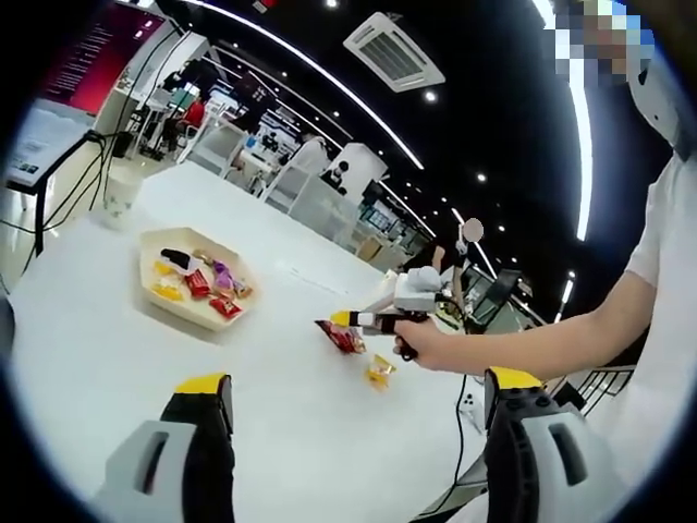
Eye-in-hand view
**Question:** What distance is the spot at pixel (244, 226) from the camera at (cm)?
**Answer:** Around 61.7 cm.

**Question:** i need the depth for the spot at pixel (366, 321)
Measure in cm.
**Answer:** 37.0 cm from the camera.

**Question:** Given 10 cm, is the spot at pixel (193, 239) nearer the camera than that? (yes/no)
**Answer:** No

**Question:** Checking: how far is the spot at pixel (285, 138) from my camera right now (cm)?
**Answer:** Approximately 511.6 cm.

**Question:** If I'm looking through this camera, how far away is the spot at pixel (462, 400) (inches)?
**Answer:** 20.2 in.

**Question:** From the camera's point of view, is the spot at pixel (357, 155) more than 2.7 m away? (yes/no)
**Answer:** Yes

